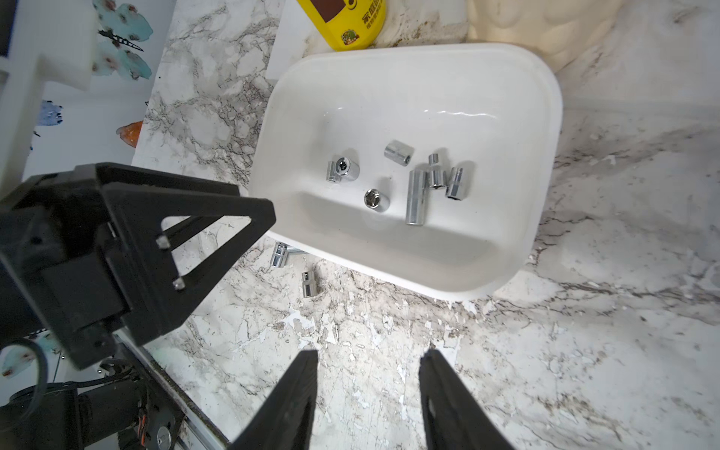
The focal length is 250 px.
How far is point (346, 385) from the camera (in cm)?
25.7
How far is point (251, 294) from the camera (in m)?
0.33
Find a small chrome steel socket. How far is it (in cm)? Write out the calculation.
Pixel: (398, 152)
Edge pixels: (386, 145), (410, 158)
Apparent size = √((410 - 386)² + (158 - 145)²) = 27 px
Actual size ≈ 2.8 cm
Depth = focal length × actual size / apparent size = 250 × 2.8 / 27 = 25.9 cm
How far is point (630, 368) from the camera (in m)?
0.17
